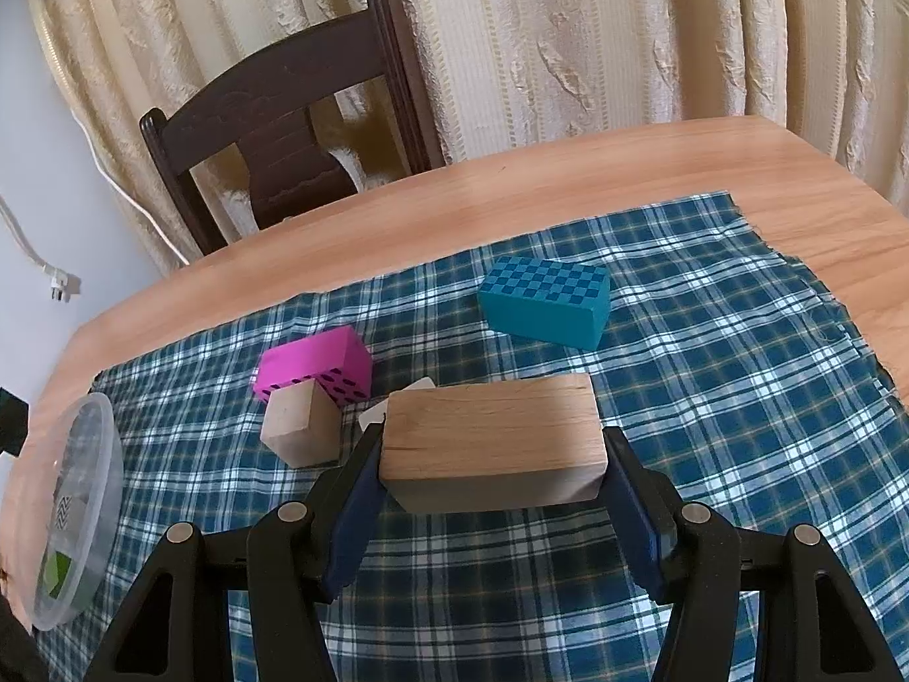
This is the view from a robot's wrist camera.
Prompt: To centre the plaid cloth at (742, 383) in the frame, would a left or right pan of the camera help?
Response: Right.

Prompt: Sweeping your eyes across from the left edge, would the plaid cloth at (742, 383) be seen after or before the midpoint?
Response: After.

